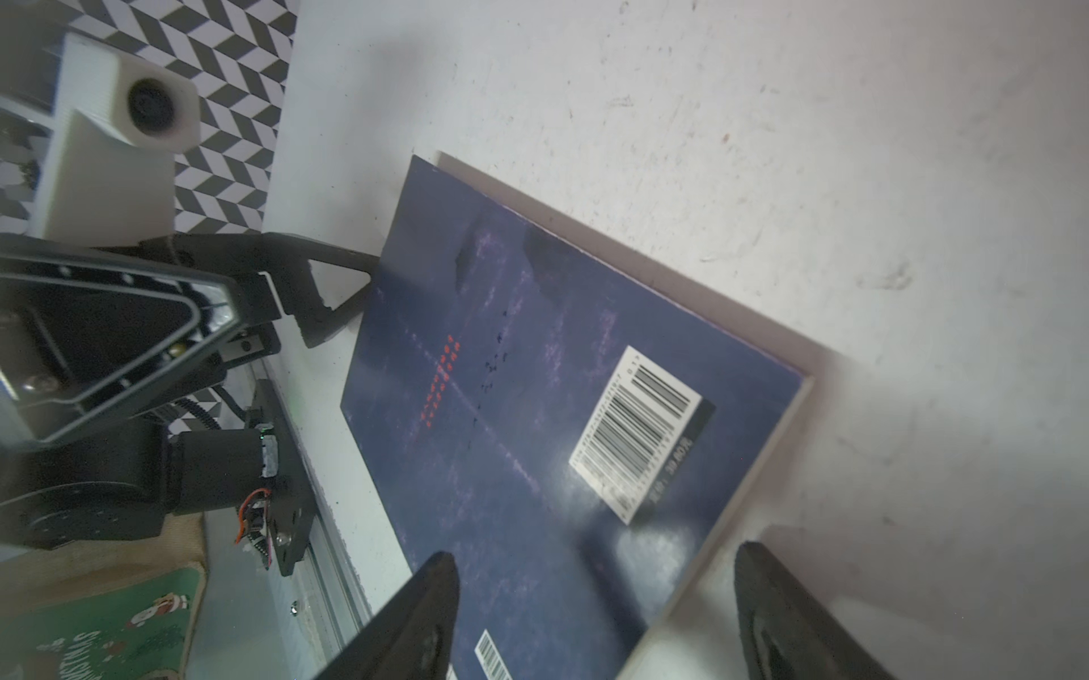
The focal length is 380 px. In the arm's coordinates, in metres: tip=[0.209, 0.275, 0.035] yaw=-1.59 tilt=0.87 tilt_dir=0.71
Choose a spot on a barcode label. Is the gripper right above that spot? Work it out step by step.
Barcode label: at (639, 432)
Going straight down, the gripper lands at: (602, 550)
Gap right in the picture ~ 0.013 m
Gap up in the picture ~ 0.031 m
Picture right, in the arm's axes = (cos(yaw), sin(yaw)) = (cos(-1.59), sin(-1.59)) = (-0.019, -1.000)
Picture up, in the arm's axes = (-sin(yaw), cos(yaw)) = (1.000, -0.019)
Move = gap right * picture right + gap up * picture up = 0.013 * (-0.019, -1.000) + 0.031 * (1.000, -0.019) = (0.031, -0.014) m
New position = tip + move = (0.209, 0.275) + (0.031, -0.014) = (0.240, 0.261) m
Distance to move = sqrt(0.031**2 + (-0.014)**2) = 0.034 m
Lined up (within 0.02 m)? 0.034 >= 0.02, so no
